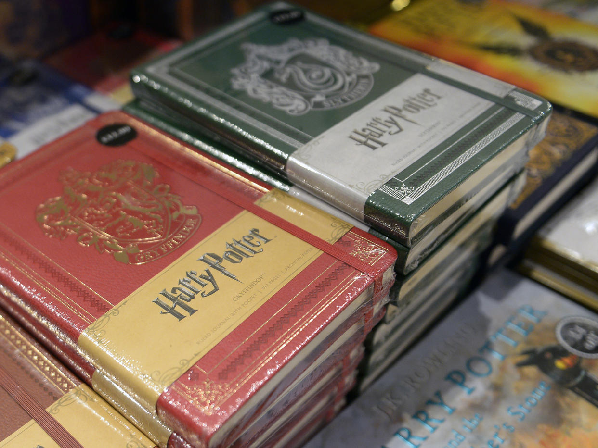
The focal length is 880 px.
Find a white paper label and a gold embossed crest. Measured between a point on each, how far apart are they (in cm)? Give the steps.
White paper label: at (383, 138), depth ≈ 43.3 cm
Gold embossed crest: at (120, 213), depth ≈ 43.2 cm
Gap across the image ≈ 13.5 cm
Depth gap = 43.3 - 43.2 = 0.1 cm
Distance = sqrt(gap across the image^2 + depth gap^2) = sqrt(13.5^2 + 0.1^2) = 13.5 cm
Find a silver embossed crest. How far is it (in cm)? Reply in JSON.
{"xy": [304, 75], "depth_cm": 48.3}
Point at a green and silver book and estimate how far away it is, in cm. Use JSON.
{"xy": [275, 179], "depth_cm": 44.3}
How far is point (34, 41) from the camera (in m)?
0.62
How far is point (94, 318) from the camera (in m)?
0.39
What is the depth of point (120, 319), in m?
0.39
